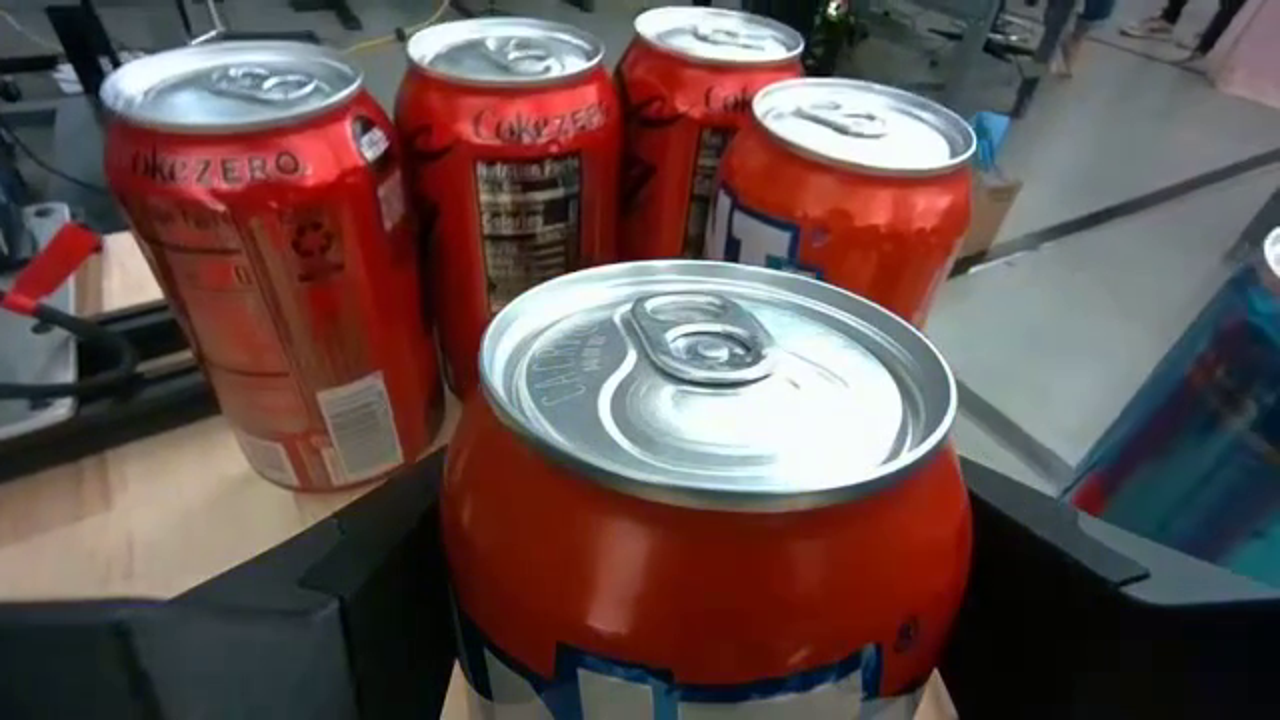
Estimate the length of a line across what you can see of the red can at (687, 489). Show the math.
True size ~ 6.1 cm
Edges: (443, 489), (965, 489)
Size in pixels = 965 - 443 = 522 px
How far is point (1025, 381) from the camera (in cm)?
157.3
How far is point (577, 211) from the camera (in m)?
0.187
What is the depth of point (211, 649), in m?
0.044
